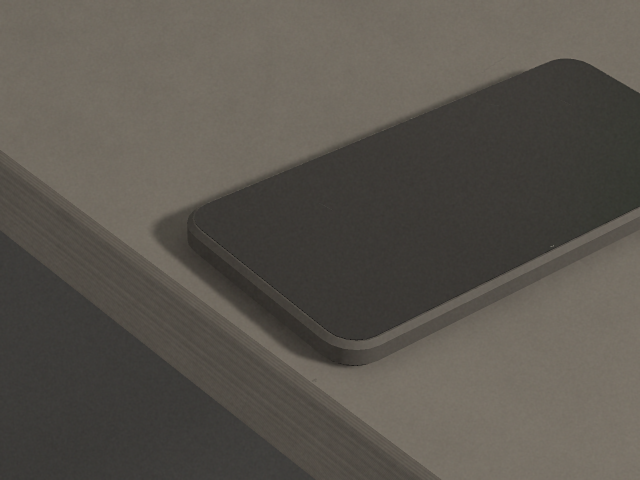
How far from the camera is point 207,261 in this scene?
1.633 ft

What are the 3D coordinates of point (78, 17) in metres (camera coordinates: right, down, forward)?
(-0.079, -0.073, 0.605)

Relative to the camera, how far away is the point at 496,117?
0.552m

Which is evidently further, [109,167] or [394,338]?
[109,167]

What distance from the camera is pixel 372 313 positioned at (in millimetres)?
472

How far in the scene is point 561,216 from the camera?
1.679 feet

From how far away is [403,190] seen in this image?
518mm

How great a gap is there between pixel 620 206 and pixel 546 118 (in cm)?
4.8

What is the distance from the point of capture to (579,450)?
44.6 centimetres

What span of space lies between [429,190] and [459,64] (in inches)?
3.39

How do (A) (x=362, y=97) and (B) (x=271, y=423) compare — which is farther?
(A) (x=362, y=97)

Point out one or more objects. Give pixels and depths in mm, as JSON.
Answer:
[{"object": "phone", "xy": [434, 212], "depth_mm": 510}]

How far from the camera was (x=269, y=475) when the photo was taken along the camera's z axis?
1.701 metres

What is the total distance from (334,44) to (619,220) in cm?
13.0

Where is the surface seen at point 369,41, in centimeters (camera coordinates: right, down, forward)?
(1.6, -6.5, 60.1)

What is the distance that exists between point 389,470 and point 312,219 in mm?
86

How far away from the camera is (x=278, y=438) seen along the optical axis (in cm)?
48.0

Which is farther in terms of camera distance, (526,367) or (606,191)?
(606,191)
